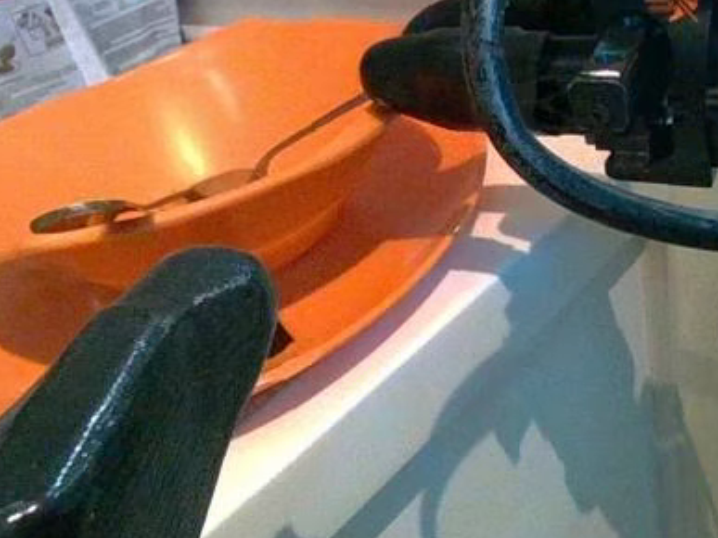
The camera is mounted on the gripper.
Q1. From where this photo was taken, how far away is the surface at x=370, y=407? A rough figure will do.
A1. approximately 22cm

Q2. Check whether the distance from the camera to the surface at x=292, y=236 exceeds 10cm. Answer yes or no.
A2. yes

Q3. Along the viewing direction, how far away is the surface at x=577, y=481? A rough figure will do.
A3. approximately 36cm

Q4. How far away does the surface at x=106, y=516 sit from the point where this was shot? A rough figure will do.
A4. approximately 7cm

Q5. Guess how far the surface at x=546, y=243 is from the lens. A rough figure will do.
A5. approximately 27cm

